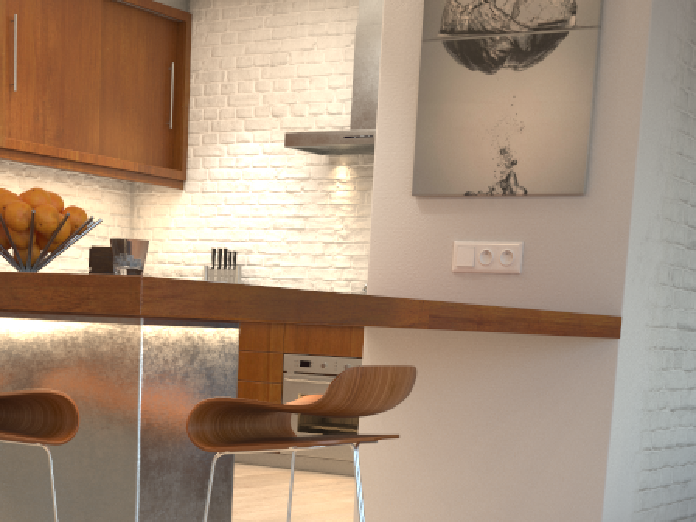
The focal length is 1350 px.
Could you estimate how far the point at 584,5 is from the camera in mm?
4812

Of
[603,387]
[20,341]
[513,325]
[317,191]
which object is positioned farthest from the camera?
[317,191]

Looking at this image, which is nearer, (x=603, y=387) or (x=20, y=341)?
(x=20, y=341)

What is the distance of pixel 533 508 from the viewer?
188 inches

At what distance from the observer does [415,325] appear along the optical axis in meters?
3.45

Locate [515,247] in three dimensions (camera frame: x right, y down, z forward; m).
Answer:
(0.58, -0.04, 4.89)

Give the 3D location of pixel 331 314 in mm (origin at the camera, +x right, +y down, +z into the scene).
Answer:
(-36, 120, 3110)

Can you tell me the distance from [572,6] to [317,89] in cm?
393

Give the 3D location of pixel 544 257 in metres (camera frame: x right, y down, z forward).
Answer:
(0.67, 0.00, 4.84)

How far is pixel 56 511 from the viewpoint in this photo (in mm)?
2926

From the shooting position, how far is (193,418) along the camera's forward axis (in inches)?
117

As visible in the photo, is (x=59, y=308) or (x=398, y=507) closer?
(x=59, y=308)

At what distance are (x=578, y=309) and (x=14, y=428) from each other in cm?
234

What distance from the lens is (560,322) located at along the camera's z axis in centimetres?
422

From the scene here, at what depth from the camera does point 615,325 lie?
4629 mm

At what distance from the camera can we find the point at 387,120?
17.1 feet

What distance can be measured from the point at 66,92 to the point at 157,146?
914 mm

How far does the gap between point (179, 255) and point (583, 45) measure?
4765 millimetres

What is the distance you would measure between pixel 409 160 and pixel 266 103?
3.82 m

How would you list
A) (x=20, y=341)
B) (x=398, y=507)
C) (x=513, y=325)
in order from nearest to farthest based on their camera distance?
(x=20, y=341) → (x=513, y=325) → (x=398, y=507)

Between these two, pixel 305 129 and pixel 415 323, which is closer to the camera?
pixel 415 323

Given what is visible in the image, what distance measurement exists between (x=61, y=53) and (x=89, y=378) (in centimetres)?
536

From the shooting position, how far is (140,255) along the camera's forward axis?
3.17 metres
